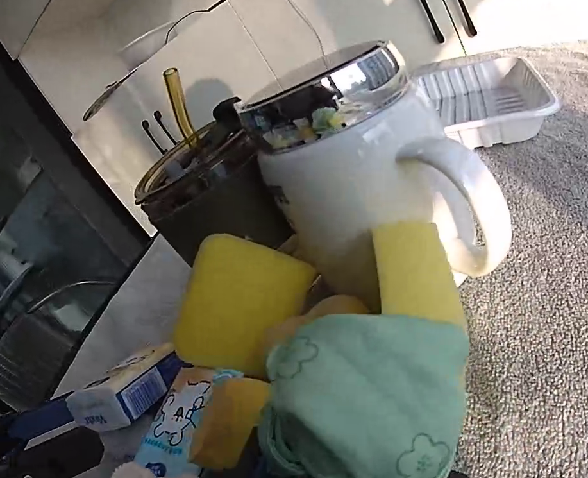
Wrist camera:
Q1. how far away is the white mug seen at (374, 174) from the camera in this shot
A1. ~14.9 centimeters

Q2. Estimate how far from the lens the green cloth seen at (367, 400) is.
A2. ~8.1 centimeters

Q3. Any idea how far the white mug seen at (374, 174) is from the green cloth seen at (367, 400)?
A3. ~9.2 centimeters

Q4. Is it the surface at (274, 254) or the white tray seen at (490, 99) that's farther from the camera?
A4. The white tray seen at (490, 99)

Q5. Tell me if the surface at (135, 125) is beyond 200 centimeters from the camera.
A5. No

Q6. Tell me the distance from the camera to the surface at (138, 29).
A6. ~111.8 centimeters

